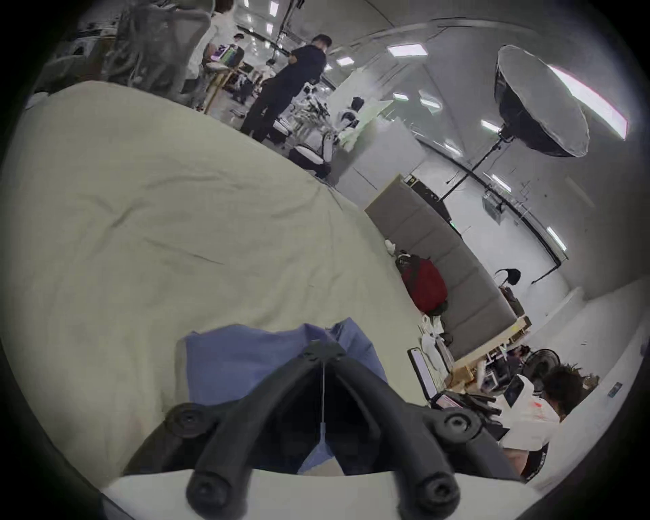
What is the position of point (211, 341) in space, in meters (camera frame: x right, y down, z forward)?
(-0.123, 0.087, 0.172)

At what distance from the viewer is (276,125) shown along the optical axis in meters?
2.852

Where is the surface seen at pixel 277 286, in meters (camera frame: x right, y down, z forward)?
(-0.078, 0.042, 0.304)

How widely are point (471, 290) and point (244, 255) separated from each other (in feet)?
3.081

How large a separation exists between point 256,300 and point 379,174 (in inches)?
137.00

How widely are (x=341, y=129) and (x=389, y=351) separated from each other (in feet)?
9.870

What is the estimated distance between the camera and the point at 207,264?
0.234m

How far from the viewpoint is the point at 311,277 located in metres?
0.385

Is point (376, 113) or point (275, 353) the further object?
point (376, 113)

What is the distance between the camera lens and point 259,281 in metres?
0.285

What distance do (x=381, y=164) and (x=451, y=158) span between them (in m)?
5.476

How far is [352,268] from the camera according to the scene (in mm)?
550

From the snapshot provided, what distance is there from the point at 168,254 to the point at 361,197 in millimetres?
3559

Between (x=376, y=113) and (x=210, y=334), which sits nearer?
(x=210, y=334)

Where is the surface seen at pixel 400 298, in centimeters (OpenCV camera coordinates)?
(28.1, 14.0, 68.3)

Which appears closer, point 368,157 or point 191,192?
point 191,192

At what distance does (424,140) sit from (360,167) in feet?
18.481

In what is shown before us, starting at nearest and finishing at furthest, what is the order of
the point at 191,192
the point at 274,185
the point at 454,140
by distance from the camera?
the point at 191,192 → the point at 274,185 → the point at 454,140

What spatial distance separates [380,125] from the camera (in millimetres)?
2819

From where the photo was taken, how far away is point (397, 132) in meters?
2.631

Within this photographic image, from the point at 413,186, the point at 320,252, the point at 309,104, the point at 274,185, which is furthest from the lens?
the point at 413,186

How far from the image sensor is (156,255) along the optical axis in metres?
0.181

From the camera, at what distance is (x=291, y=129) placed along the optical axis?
317.4 cm
